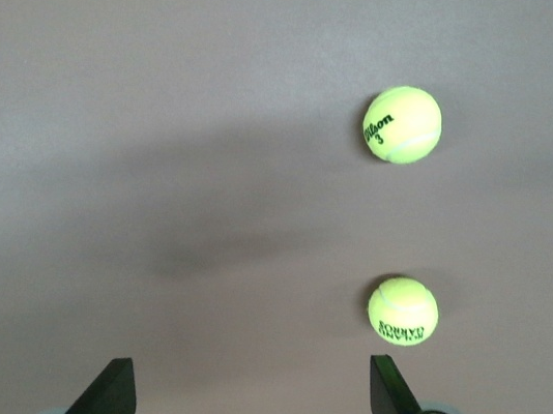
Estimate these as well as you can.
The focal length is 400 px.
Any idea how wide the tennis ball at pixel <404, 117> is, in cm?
Just about 6.5 cm.
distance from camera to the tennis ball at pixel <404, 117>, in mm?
335 mm or so.
